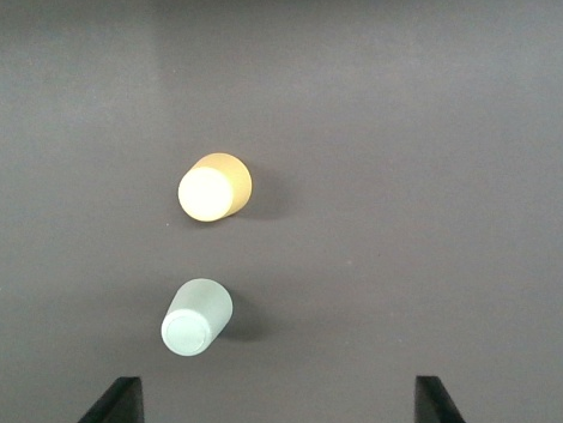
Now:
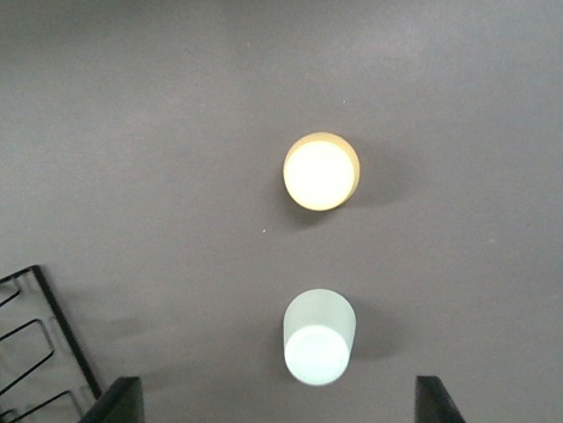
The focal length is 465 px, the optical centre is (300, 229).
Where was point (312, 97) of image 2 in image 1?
[221, 123]
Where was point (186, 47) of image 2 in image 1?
[121, 62]
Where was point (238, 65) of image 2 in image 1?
[164, 85]
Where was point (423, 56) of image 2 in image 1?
[315, 107]
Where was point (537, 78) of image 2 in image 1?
[402, 140]
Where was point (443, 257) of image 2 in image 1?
[309, 269]
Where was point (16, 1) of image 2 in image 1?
out of view
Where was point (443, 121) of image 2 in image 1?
[324, 161]
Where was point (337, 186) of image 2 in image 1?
[218, 205]
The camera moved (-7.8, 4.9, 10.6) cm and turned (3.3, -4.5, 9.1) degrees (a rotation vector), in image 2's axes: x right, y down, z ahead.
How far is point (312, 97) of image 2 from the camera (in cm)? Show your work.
In image 1: (221, 123)
Lens distortion: small
Without the rotation = (221, 123) rotated by (-3.3, 4.5, -9.1) degrees = (245, 162)
Disparity in x = 245 - 312 = -67 px
Pixels from centre = 245 - 300 = -55 px
Depth = (focal length × move right - pixels from centre × move ahead) / disparity = (465 × (-7.8) - (-55) × 10.6) / (-67) = (-3627 - (-583)) / (-67) = -3044 / (-67) = 45.4 cm
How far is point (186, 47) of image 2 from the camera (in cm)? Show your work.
In image 1: (121, 62)
Lens distortion: small
Without the rotation = (121, 62) rotated by (-3.3, 4.5, -9.1) degrees = (143, 122)
Disparity in y = 122 - 47 = 75 px
Pixels from centre = 122 - 229 = -107 px
Depth = (focal length × move down - pixels from centre × move ahead) / disparity = (465 × 4.9 - (-107) × 10.6) / 75 = (2278.5 - (-1134.2)) / 75 = 3412.7 / 75 = 45.5 cm
